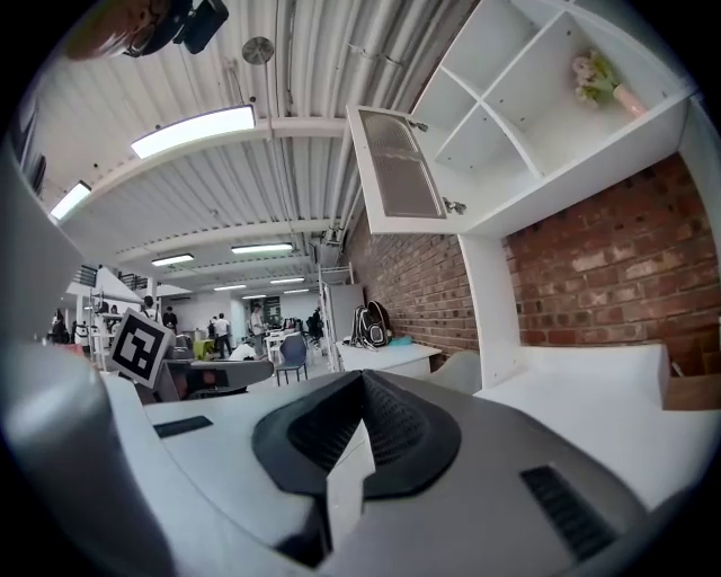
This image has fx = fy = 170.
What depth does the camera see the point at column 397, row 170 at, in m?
0.48
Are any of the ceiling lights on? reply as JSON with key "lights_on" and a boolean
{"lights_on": true}
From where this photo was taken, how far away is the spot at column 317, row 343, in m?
4.27
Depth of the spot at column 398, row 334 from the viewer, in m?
1.68
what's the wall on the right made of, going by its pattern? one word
Brick
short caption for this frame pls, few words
Gripper view of an open-plan workspace
